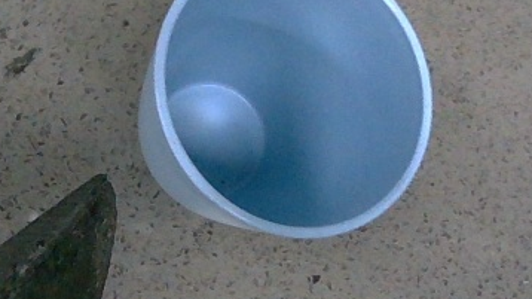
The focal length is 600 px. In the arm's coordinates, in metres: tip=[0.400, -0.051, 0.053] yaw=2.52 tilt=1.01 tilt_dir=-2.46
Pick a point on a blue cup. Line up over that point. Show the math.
Blue cup: pixel (286, 101)
Spot straight below the gripper: (172, 290)
Offset right in the image ≈ 0.031 m
Offset up in the image ≈ 0.070 m
Image right, in the arm's axes = (cos(yaw), sin(yaw)) = (cos(2.52), sin(2.52)) = (-0.813, 0.582)
Image up, in the arm's axes = (-sin(yaw), cos(yaw)) = (-0.582, -0.813)
Move = offset right × image right + offset up × image up = 0.031 × (-0.813, 0.582) + 0.070 × (-0.582, -0.813) = (-0.066, -0.039) m
Target = tip + move = (0.400, -0.051) + (-0.066, -0.039) = (0.334, -0.090) m
Distance to move = √((-0.066)² + (-0.039)²) = 0.077 m
Lined up to begin with (within 0.02 m)? 0.077 ≥ 0.02, so no
